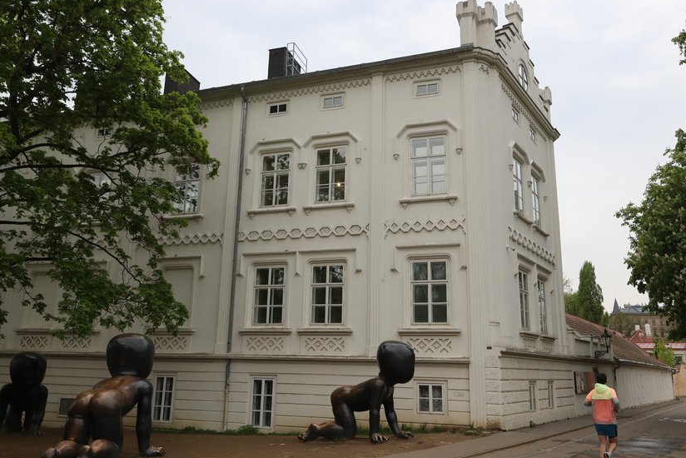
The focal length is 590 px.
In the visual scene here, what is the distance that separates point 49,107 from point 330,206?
307 inches

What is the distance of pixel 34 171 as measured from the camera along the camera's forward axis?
14.7m

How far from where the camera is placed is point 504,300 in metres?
16.0

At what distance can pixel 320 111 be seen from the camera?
18860 mm

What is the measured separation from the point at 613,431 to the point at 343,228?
384 inches

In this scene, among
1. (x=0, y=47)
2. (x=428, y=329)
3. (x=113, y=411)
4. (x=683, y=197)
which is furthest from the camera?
(x=683, y=197)

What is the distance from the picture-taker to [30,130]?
48.0 ft

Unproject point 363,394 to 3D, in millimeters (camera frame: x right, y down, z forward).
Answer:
(428, 3453, 12389)

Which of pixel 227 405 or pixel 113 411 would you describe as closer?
pixel 113 411

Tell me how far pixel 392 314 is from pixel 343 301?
1.50 meters

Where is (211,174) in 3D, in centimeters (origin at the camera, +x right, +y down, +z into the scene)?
(-351, -146, 1596)

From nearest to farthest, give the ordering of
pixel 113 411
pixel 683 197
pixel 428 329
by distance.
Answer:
pixel 113 411 < pixel 428 329 < pixel 683 197

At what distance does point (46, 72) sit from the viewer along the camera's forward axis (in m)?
13.9

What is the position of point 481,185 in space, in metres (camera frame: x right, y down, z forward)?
(3.83, -1.21, 16.41)

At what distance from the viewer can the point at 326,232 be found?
57.6ft

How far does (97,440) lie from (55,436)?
641cm

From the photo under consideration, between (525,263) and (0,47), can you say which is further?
(525,263)

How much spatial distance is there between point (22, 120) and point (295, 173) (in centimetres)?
764

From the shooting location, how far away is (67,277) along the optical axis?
1302cm

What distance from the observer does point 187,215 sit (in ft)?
63.7

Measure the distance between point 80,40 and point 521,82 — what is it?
46.1 feet

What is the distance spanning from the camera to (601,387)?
9417 mm

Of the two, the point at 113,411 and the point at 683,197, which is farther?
the point at 683,197
